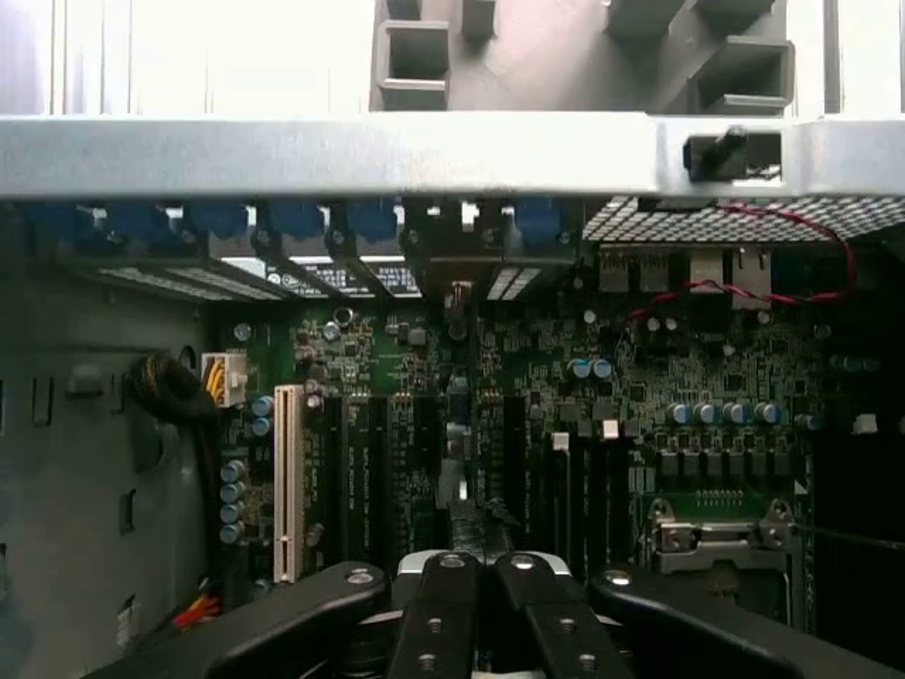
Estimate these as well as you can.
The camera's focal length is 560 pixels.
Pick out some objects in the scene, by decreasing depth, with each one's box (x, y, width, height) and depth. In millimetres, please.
1. gray plastic part: [421, 0, 365, 113]; 279 mm
2. gray plastic part: [376, 20, 74, 90]; 258 mm
3. gray plastic part: [669, 35, 126, 81]; 256 mm
4. green motherboard: [216, 294, 666, 287]; 252 mm
5. red wire: [173, 596, 48, 33]; 226 mm
6. black cable bundle: [127, 354, 92, 226]; 197 mm

